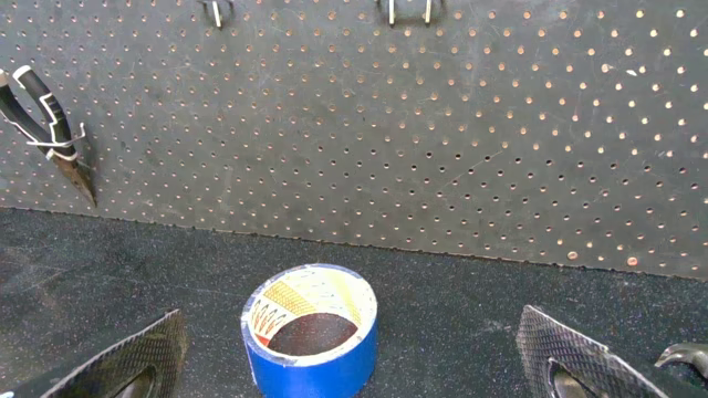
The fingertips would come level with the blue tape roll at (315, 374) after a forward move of 5.1 cm.
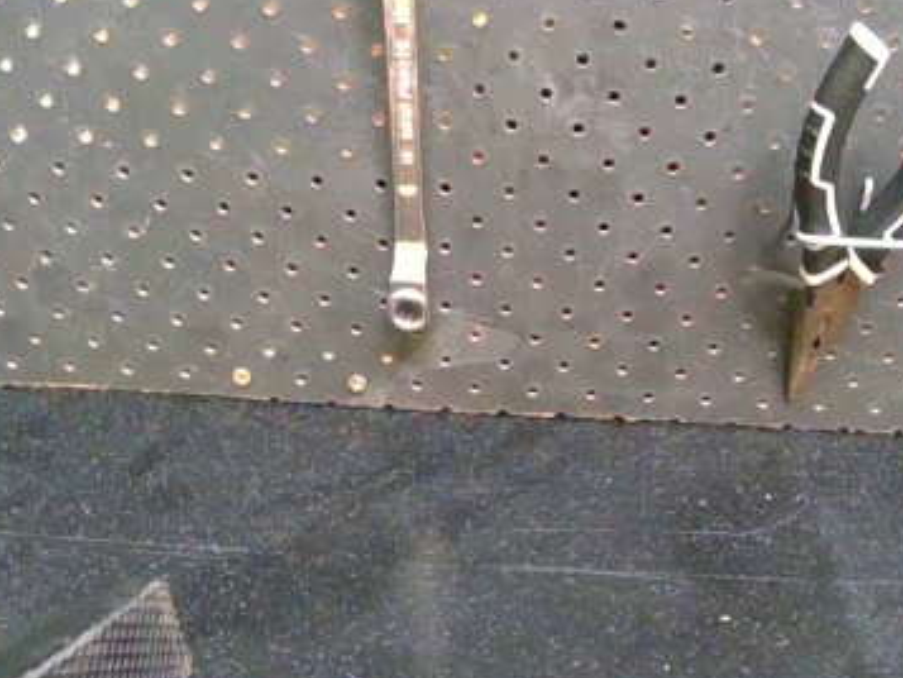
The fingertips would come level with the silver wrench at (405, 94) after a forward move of 23.5 cm.
